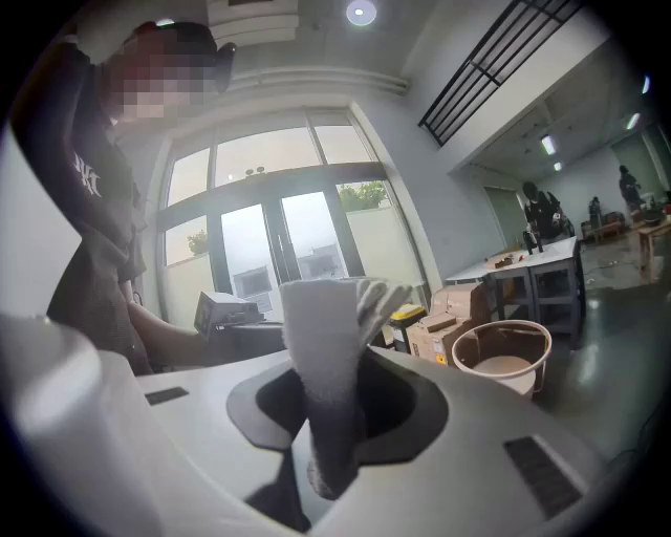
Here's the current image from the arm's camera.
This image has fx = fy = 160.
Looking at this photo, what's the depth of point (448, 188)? Approximately 2.23m
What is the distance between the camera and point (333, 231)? Approximately 2.05m
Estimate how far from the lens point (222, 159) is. Approximately 1.87m
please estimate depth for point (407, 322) Approximately 1.60m
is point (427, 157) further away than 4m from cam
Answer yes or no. No
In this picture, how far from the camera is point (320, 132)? Approximately 2.31m
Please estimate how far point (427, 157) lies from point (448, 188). Approximately 0.66m
